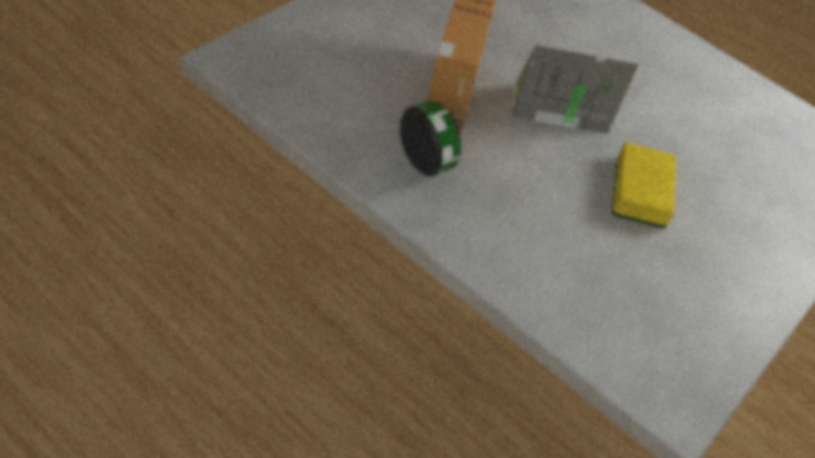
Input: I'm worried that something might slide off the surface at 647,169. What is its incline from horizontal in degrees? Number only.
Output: 0
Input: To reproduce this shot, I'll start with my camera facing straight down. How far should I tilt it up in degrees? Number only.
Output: 40
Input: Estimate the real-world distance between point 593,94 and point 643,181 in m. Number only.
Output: 0.129
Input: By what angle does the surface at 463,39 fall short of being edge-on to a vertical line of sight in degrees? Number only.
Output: 90
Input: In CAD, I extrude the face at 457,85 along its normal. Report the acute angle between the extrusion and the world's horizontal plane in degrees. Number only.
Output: 0
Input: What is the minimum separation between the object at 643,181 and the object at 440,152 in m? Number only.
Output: 0.194
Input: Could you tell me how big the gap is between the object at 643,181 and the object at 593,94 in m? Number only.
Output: 0.043
